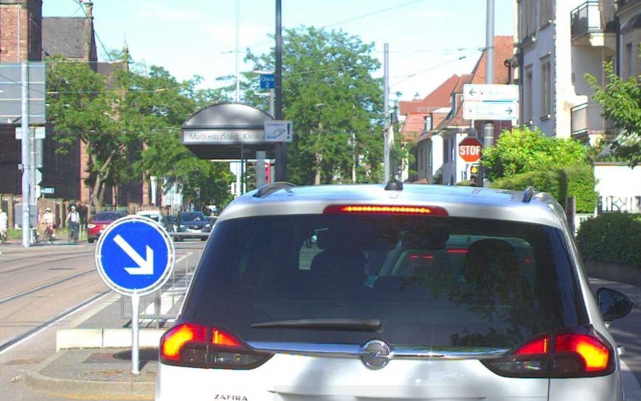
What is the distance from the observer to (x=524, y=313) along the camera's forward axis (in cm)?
628

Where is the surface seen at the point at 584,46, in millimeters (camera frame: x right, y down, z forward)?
(9784, -5679, 66713)

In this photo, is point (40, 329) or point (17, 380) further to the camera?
point (40, 329)

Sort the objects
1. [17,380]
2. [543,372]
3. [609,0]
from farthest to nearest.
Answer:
[609,0]
[17,380]
[543,372]

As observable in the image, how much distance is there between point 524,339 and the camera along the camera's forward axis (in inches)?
248

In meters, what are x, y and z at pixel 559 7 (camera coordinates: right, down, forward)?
(9.34, -7.51, 70.28)

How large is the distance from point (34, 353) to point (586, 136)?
49.6 meters

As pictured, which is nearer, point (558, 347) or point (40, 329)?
point (558, 347)

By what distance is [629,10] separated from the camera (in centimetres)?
6405

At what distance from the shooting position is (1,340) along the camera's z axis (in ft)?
68.8

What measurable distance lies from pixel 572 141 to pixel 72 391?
46.0m

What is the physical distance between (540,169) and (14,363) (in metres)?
40.7

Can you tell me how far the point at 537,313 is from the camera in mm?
6275

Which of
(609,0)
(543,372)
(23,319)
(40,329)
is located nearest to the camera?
(543,372)

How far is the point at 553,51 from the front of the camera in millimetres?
71100

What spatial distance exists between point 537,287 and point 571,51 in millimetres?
61883

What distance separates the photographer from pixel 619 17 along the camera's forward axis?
65.9 m

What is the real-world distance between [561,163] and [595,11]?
35.7 ft

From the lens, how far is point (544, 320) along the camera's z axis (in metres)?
6.23

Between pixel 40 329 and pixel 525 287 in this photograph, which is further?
pixel 40 329

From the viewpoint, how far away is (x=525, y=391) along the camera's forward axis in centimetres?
621

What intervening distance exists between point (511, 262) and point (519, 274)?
11 cm

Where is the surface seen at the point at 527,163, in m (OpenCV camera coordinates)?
(6.53, -1.17, 56.59)
